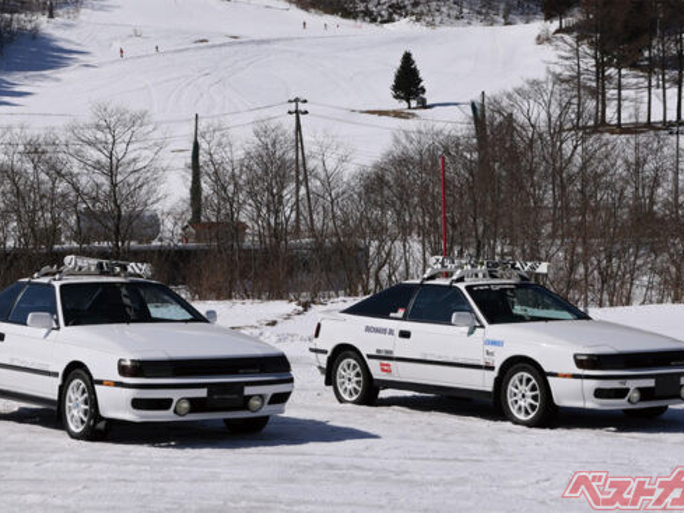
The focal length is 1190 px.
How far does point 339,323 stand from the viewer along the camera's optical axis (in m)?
14.0

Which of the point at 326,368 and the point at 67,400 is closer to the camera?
the point at 67,400

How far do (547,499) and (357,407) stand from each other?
225 inches

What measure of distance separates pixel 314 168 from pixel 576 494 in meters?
51.8

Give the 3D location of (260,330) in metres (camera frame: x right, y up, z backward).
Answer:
(-1.65, -1.50, -24.06)

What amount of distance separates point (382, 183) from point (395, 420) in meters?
41.1

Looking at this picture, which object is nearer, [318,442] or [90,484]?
[90,484]

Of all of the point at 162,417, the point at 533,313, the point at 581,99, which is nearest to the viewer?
the point at 162,417

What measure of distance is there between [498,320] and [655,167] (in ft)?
166

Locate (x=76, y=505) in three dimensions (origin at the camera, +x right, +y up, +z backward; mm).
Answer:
(-1724, -1615, -7667)

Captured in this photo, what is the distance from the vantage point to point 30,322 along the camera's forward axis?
1086cm

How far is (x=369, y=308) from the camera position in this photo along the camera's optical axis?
13.9m

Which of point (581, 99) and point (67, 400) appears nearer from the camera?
point (67, 400)

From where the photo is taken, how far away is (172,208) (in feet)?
197

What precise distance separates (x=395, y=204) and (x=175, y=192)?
20.8 m

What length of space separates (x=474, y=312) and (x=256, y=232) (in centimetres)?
4229

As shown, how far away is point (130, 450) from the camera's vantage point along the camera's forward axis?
10041mm

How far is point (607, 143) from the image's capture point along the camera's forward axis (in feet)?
183

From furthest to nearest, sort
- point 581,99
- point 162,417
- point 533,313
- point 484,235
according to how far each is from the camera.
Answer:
point 581,99, point 484,235, point 533,313, point 162,417

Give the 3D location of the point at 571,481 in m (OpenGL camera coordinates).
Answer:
(1.63, -1.60, -8.47)

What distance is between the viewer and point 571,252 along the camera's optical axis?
43850 millimetres

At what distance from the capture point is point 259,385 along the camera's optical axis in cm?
1050

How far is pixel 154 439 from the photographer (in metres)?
10.8
